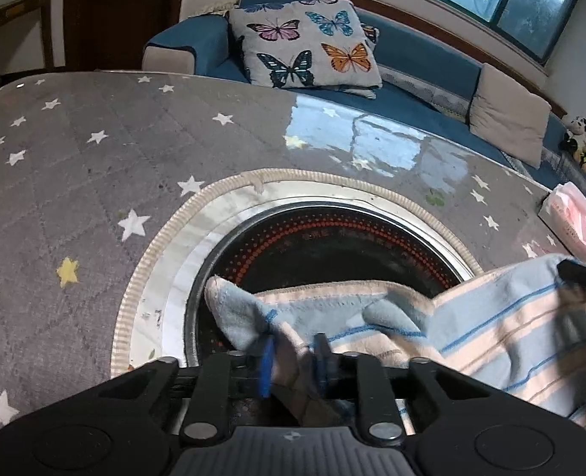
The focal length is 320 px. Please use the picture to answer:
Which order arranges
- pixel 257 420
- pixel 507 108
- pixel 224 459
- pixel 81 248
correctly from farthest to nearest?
1. pixel 507 108
2. pixel 81 248
3. pixel 257 420
4. pixel 224 459

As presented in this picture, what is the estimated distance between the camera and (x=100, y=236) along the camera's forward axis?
7.89 inches

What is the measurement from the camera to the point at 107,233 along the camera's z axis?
0.203 metres

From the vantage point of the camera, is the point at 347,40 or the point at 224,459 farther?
the point at 347,40

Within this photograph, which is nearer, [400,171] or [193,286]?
[193,286]

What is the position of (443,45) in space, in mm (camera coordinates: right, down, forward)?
(818, -1081, 1373)

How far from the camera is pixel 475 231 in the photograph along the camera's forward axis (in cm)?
31.1

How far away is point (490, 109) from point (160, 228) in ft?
6.208

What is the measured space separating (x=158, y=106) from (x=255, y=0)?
1.412m

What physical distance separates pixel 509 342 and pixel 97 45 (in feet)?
8.052

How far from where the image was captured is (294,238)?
0.245 m

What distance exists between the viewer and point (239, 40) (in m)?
1.154

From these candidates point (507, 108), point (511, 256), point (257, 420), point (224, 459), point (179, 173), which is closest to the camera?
point (224, 459)

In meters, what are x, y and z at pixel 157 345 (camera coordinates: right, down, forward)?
(-0.079, 0.061, 0.165)

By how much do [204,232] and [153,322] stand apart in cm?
7.9

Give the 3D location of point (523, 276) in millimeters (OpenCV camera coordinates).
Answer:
(210, 30, 232)

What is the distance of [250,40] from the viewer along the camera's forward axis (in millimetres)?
1126

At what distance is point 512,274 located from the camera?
0.237m

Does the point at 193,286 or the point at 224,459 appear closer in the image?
the point at 224,459

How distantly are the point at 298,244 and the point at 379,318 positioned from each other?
0.300 feet

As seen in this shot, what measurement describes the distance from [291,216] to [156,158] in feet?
0.446

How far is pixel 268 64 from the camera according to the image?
112.9cm

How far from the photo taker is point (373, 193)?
30.4 centimetres
